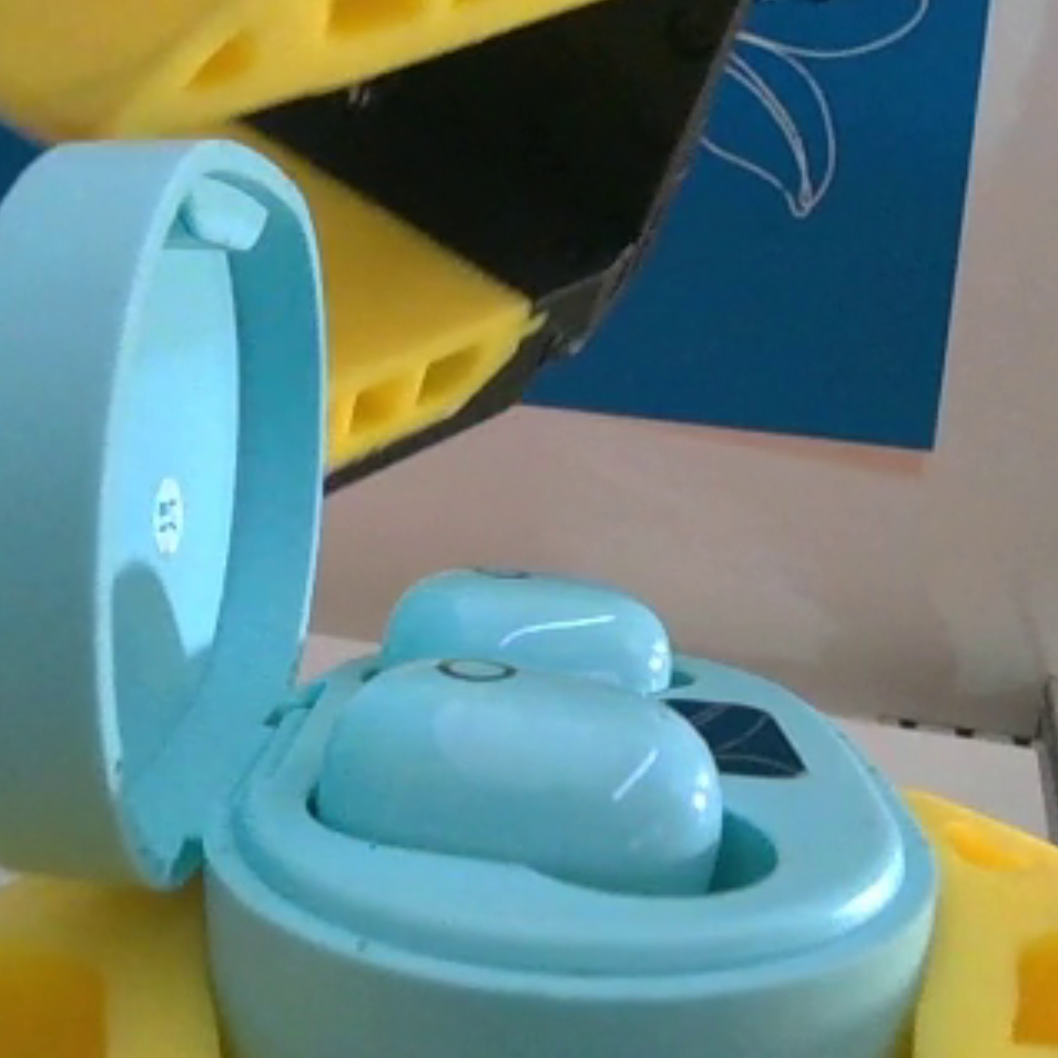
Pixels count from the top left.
How long is the light blue earbud at (567, 776) from one end to the other?
Answer: Looks like 2.1 cm.
Which sits further from the lens, the lid or the light blue charging case?
Answer: The more distant is the lid.
Taking depth into account, what's the distance between the light blue earbud at (567, 776) and the lid at (154, 700)?
Answer: Roughly 3.2 cm.
